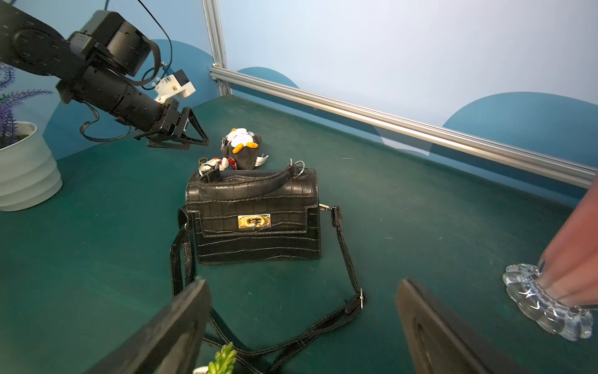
(1) Check whether the spot at [61, 22] lies at a greater depth than the spot at [211, 255].
Solution: Yes.
(2) distance from the spot at [519, 266] to the spot at [61, 22]? No need to be exact.
Solution: roughly 1019 millimetres
(3) Where along the depth axis is the spot at [114, 275], counting from the camera? No need to be exact.
Solution: 321 millimetres, roughly.
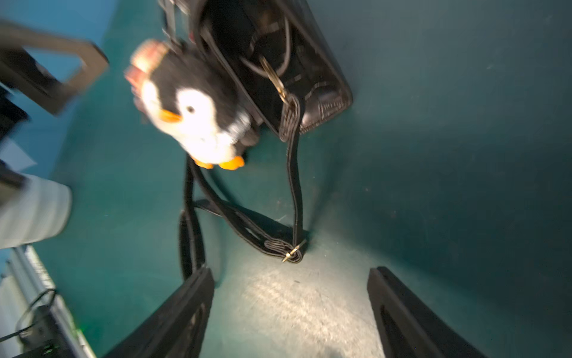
(4) Check whether the spot at [519, 177] lies at a greater depth than the spot at [83, 79].
Solution: No.
(5) distance from the spot at [492, 254] to the spot at [83, 79]? No need to be exact.
Solution: roughly 335 millimetres
(6) Where along the depth axis is the spot at [473, 15], counting from the camera? No need to be exact.
Solution: 161 millimetres, roughly.
